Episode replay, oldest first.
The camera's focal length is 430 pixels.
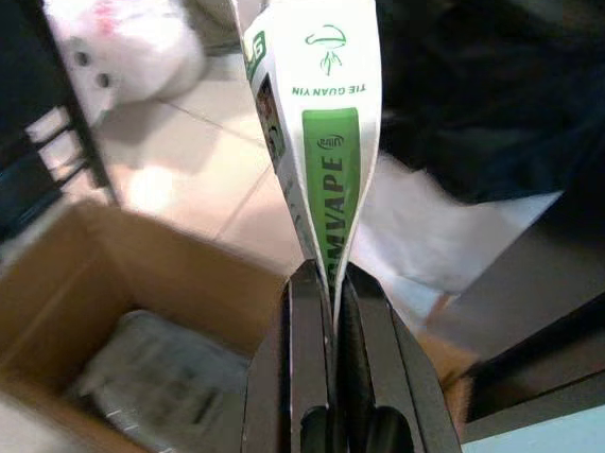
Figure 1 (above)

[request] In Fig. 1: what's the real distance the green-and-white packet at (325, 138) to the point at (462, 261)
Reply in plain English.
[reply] Measured point to point, the green-and-white packet at (325, 138) and the point at (462, 261) are 50.9 cm apart.
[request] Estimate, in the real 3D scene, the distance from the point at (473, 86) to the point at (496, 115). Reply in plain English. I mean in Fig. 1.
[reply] The point at (496, 115) lies at a distance from the point at (473, 86) of about 3.5 cm.
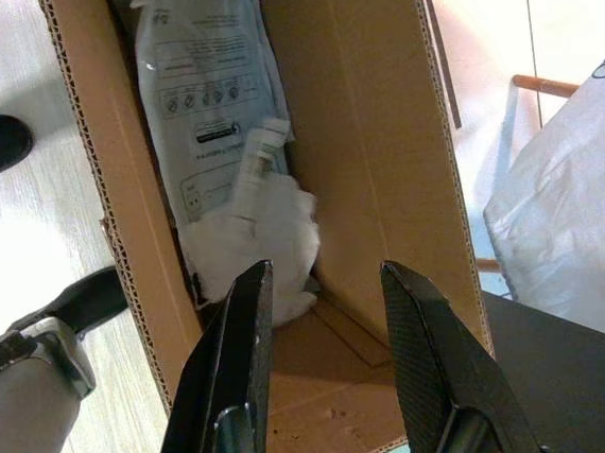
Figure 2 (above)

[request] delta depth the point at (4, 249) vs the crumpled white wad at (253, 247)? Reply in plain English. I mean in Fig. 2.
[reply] The point at (4, 249) is more remote from the camera than the crumpled white wad at (253, 247) by 12.5 cm.
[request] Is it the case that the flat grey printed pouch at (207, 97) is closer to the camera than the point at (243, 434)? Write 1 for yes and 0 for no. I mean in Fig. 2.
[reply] 0
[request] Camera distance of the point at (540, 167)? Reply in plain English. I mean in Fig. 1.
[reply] In camera coordinates, the point at (540, 167) has a depth of 42.4 cm.
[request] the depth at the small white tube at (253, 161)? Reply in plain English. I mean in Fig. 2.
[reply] Looking through the camera, the small white tube at (253, 161) is about 42.3 cm away.
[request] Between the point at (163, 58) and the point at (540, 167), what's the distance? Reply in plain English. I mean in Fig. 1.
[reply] The segment joining the point at (163, 58) and the point at (540, 167) has a length of 83.2 cm.
